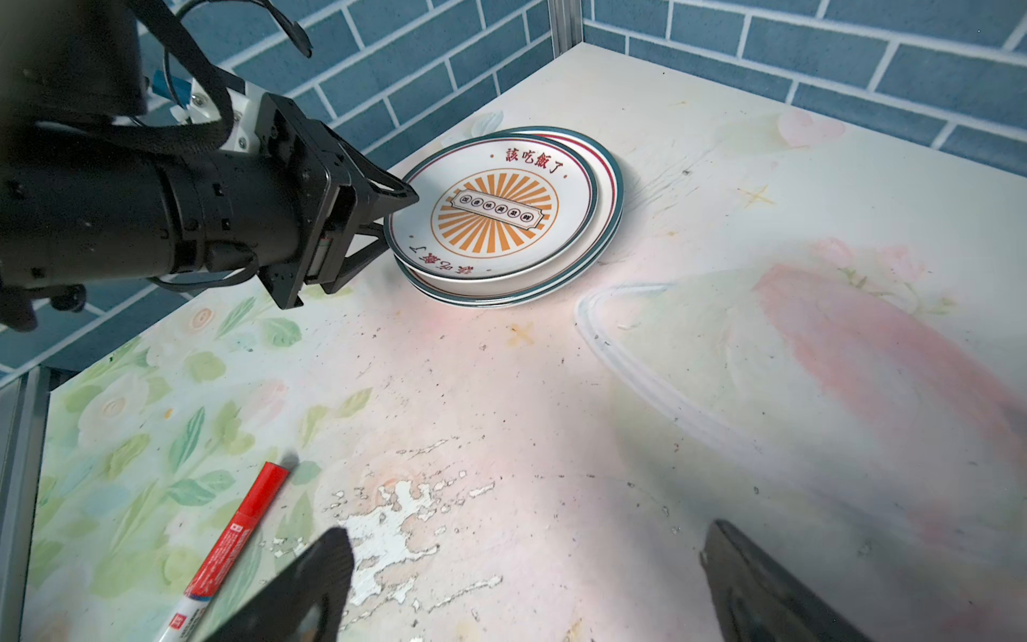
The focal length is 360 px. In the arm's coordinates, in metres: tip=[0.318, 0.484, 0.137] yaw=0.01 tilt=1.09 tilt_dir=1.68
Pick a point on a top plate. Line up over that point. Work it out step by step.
Top plate: at (508, 190)
Spot straight below the gripper: (565, 575)
Error right in the picture ≈ -0.026 m
Error up in the picture ≈ 0.284 m
Picture right, in the arm's axes = (cos(yaw), sin(yaw)) = (cos(0.01), sin(0.01)) = (1.000, 0.010)
Picture up, in the arm's axes = (-sin(yaw), cos(yaw)) = (-0.010, 1.000)
Move = error right × picture right + error up × picture up = -0.026 × (1.000, 0.010) + 0.284 × (-0.010, 1.000) = (-0.029, 0.284) m
Target = tip + move = (0.318, 0.484) + (-0.029, 0.284) = (0.289, 0.768) m
Distance to move = √((-0.029)² + 0.284²) = 0.285 m
Lined up already (within 0.02 m)? 0.285 ≥ 0.02, so no
